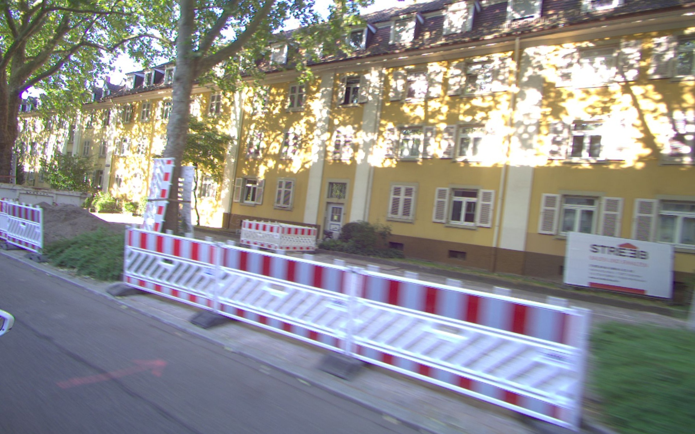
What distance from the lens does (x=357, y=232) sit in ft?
51.6

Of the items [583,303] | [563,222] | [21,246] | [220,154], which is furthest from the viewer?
[220,154]

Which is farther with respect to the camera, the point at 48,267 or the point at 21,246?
the point at 21,246

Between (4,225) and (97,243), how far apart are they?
3.64 metres

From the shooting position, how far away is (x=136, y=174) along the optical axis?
30.7 meters

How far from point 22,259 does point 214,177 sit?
1409cm

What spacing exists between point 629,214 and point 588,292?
10.9 ft

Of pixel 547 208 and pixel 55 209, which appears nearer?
pixel 55 209

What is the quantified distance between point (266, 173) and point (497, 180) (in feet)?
45.3

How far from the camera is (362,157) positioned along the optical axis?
19079mm

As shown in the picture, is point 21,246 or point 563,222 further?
point 563,222

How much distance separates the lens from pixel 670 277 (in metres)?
12.0

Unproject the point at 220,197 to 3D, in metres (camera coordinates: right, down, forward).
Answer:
(-8.98, -1.96, 24.91)

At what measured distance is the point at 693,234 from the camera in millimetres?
12621

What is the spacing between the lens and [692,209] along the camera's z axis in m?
12.7

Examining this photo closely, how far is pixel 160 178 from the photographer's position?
8840 millimetres

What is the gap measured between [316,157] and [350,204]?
3.58m

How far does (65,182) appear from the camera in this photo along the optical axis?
32.5m

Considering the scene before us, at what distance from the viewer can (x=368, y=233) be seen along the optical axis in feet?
50.7

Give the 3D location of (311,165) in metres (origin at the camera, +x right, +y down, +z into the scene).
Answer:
(-2.23, -3.46, 20.95)

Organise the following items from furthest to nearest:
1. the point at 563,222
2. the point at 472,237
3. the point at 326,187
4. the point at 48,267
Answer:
the point at 326,187
the point at 472,237
the point at 563,222
the point at 48,267

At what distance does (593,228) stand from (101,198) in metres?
34.0

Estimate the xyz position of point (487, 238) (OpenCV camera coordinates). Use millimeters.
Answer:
(6081, 500, 15704)
